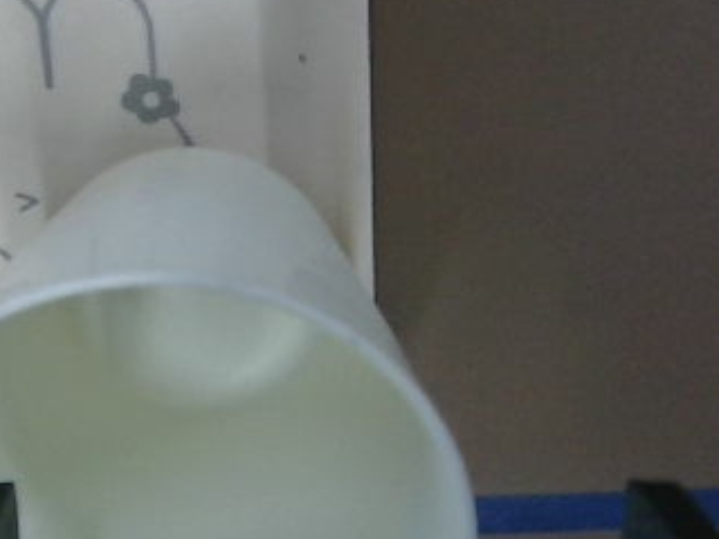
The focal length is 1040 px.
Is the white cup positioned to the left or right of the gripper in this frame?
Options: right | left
left
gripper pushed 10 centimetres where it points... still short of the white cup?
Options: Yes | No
No
